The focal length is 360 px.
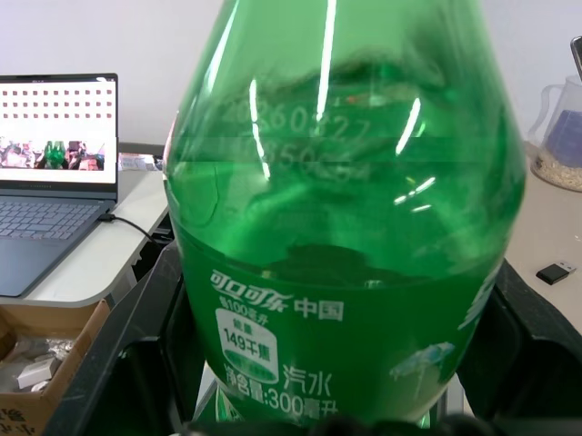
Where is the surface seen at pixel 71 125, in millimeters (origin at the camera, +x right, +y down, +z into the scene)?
(-407, -174, 657)

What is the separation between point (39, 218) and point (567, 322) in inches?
28.45

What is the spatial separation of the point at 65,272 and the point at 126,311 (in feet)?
1.700

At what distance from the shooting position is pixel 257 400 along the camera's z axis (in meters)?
0.064

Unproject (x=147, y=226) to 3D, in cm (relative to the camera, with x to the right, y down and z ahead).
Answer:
(-23.4, 1.2, 58.6)

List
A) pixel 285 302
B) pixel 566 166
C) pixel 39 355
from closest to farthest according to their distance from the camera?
pixel 285 302
pixel 566 166
pixel 39 355

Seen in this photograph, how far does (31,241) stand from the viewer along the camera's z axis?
544 mm

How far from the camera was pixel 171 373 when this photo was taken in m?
0.063

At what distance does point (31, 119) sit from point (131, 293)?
0.776 m

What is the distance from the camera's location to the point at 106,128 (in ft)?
2.144

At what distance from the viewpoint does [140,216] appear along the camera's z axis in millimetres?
613

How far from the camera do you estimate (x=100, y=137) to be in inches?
25.96

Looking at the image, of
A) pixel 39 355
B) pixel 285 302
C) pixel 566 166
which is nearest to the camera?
pixel 285 302

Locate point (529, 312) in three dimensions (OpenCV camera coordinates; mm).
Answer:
(43, 17, 63)

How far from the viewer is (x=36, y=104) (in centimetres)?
65.5

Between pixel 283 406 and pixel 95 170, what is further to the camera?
pixel 95 170

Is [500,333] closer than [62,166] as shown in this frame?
Yes

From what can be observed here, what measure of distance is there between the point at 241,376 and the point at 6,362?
79.5cm

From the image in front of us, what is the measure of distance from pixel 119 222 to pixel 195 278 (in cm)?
60.1

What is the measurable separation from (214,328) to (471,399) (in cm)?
5.5

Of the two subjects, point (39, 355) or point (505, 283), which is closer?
point (505, 283)

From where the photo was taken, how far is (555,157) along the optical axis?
0.489 m

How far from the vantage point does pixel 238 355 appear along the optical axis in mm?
60
